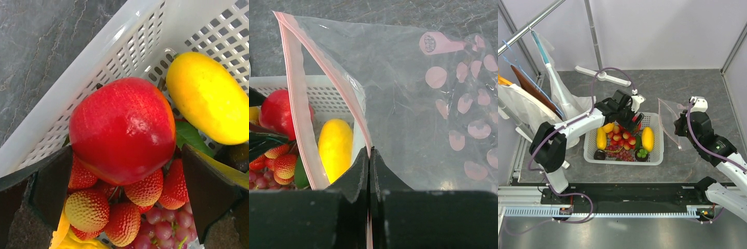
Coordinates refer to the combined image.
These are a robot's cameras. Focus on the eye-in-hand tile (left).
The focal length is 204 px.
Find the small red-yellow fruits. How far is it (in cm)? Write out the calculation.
Pixel: (132, 189)
Opposite edges: (130, 199), (163, 183)
Span in pixels = √((163 − 130)² + (199 − 183)²) = 37 px
True span ≈ 3.3 cm
Depth = focal length × true span ÷ span in pixels = 204 × 3.3 ÷ 37 = 18.2 cm
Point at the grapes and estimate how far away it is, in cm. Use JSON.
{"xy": [160, 228], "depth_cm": 21.7}
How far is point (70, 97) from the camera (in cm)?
13.0
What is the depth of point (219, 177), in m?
0.088
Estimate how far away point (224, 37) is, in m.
0.169
